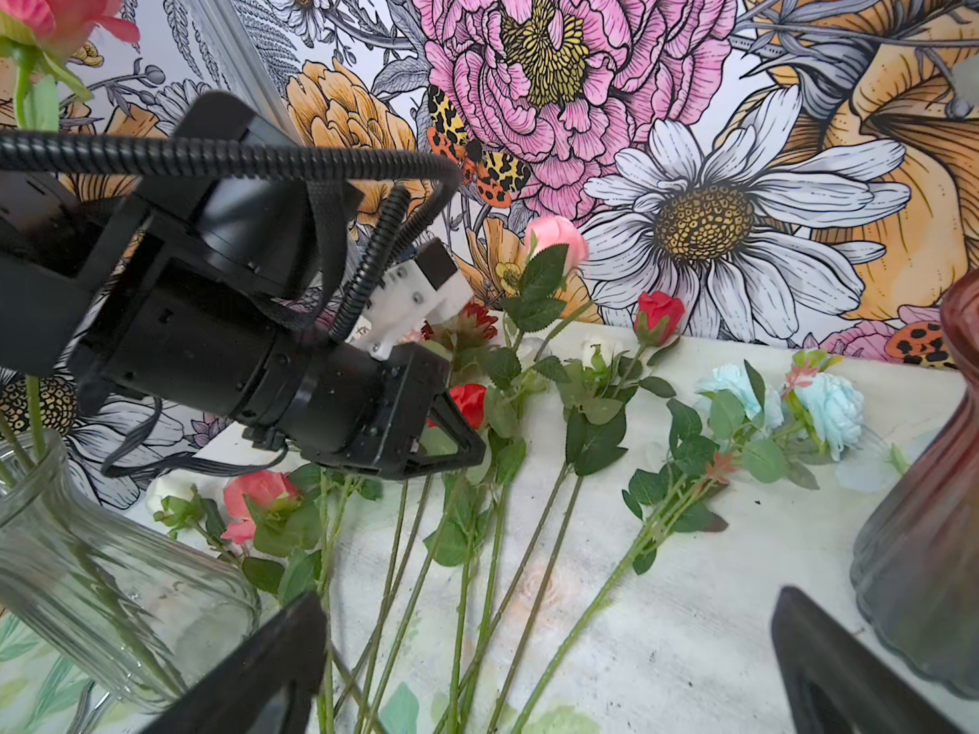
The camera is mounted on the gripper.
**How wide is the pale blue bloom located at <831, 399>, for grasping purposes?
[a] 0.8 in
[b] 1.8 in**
b

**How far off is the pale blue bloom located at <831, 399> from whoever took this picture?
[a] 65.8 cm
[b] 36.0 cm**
b

